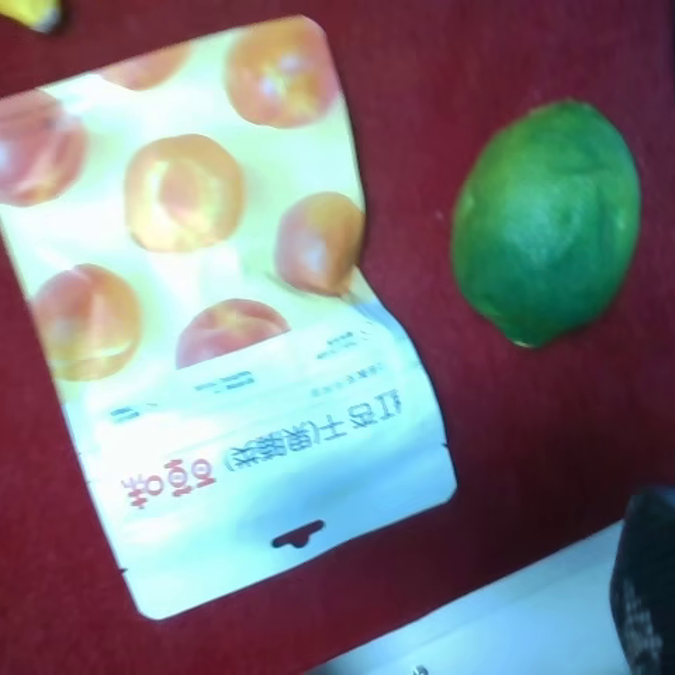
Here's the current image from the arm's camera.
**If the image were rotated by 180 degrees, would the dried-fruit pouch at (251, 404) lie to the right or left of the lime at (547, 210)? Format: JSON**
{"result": "right"}

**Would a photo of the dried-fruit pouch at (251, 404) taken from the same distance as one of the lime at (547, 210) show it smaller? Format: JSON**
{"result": "no"}

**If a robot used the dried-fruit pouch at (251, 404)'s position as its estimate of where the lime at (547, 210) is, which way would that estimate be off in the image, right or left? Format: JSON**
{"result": "left"}

